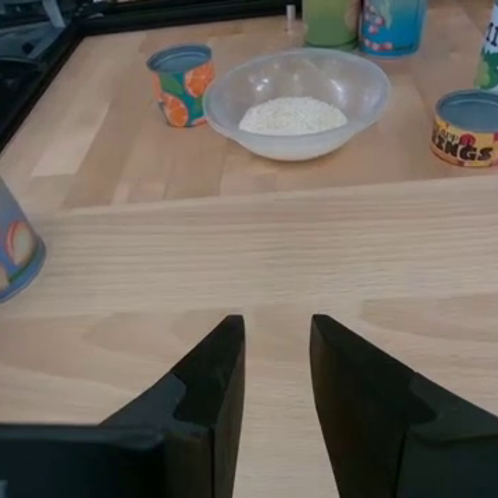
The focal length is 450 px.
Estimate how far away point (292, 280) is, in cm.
24.4
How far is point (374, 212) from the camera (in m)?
0.272
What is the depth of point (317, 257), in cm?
25.2
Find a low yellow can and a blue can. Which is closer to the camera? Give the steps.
Low yellow can: at (480, 115), depth ~ 35.2 cm
Blue can: at (397, 28), depth ~ 47.8 cm
Depths: 35.2 < 47.8
Answer: low yellow can
